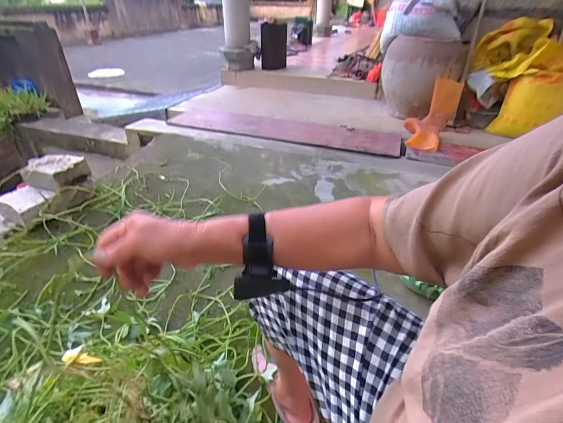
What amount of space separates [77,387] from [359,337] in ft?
2.344

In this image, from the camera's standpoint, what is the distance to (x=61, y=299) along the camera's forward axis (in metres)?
1.117

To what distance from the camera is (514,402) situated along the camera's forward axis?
0.184 metres

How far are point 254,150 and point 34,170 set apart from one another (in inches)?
49.60

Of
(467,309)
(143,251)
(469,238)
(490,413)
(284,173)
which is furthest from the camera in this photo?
(284,173)

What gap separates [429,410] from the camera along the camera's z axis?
0.784 feet

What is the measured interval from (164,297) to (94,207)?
816mm

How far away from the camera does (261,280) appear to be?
399 millimetres

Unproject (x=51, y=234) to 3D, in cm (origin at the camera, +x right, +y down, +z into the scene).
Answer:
(-103.9, 10.4, 143.6)

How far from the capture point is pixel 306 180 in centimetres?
192.4

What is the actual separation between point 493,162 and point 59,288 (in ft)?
4.535

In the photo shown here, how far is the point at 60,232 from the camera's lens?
1.442 meters

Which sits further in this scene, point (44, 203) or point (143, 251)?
point (44, 203)

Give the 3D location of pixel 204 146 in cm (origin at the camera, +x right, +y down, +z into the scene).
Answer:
(-58.2, -48.9, 241.0)

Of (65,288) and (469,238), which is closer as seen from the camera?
(469,238)

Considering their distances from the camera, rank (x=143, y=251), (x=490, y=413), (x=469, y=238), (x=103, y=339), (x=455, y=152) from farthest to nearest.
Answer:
(x=455, y=152)
(x=103, y=339)
(x=143, y=251)
(x=469, y=238)
(x=490, y=413)

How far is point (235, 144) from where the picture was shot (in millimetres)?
2356

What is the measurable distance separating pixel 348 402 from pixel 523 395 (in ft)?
0.989

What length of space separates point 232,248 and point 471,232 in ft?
0.818

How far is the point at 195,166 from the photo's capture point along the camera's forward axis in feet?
6.735

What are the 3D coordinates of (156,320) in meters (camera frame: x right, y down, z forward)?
(-0.404, 0.352, 1.032)

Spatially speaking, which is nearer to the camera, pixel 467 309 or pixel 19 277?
pixel 467 309

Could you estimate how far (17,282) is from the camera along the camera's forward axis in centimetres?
121.5
